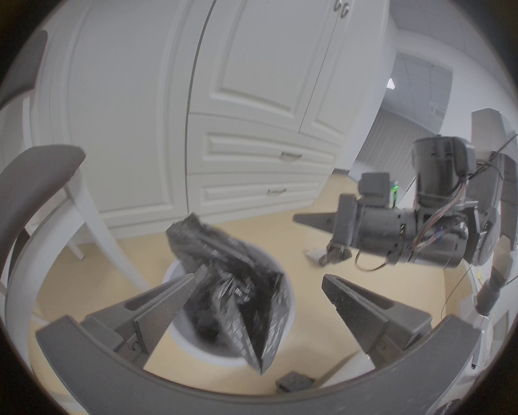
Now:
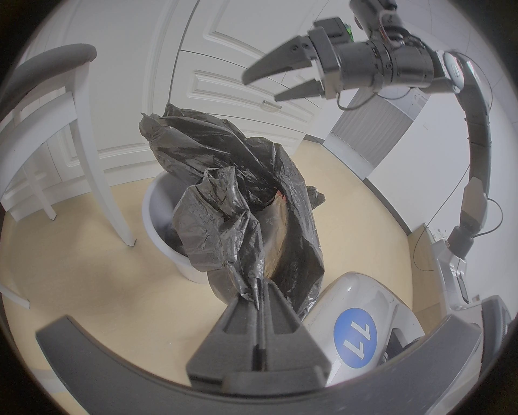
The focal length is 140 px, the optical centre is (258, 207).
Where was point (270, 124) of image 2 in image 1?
[291, 173]
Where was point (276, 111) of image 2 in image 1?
[296, 160]
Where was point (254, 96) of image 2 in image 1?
[272, 149]
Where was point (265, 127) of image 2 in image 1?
[285, 177]
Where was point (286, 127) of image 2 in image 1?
[307, 173]
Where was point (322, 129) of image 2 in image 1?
[346, 159]
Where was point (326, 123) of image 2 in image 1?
[349, 153]
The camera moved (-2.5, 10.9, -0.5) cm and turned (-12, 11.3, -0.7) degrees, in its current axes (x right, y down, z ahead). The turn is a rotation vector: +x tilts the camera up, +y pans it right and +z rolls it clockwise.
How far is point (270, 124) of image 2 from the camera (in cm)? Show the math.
In image 1: (291, 173)
Lens distortion: too large to triangulate
Depth: about 60.9 cm
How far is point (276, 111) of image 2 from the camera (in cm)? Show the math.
In image 1: (296, 160)
Lens distortion: too large to triangulate
Depth: about 55.9 cm
